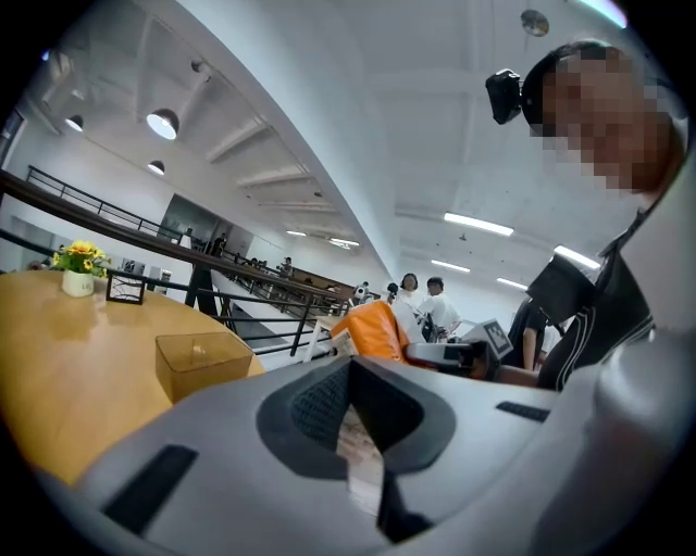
Query: Using depth, how far is the packet at x=375, y=329 from the point at x=476, y=199 (centimetres)?
Result: 338 cm
Query: Checking: how far is the packet at x=375, y=329 from my camera right now (centimetres)?
Result: 18 cm
Query: Looking at this photo, is the point at x=407, y=239 or the point at x=345, y=175 farther from where the picture was taken?
Result: the point at x=407, y=239
Query: I'd like the distance from the camera to the point at x=276, y=214. Answer in centimetres.
Result: 543 cm
Query: How far is the point at x=371, y=404 to the point at x=475, y=274 (centimetres)?
Result: 598 cm
